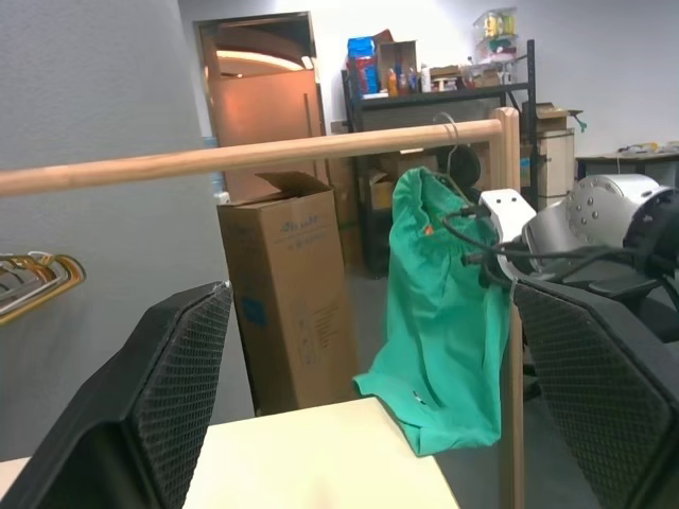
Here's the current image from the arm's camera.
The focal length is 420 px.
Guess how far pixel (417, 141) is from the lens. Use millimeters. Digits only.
461

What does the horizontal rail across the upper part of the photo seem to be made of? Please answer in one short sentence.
It seems to be made of light-coloured wood.

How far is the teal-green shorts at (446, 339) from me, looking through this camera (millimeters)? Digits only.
458

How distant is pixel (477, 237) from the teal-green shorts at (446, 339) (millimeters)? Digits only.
121

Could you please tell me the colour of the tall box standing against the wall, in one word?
Brown

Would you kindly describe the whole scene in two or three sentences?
A garment hangs from a clothes rail in an indoor workspace, with a robotic arm reaching in beside it from the right. Two dark gripper fingers frame the lower part of the view, with a pale tabletop between them. Behind are a large cardboard box, a doorway and a dark shelving unit holding assorted items, while more hangers are visible at the left edge.

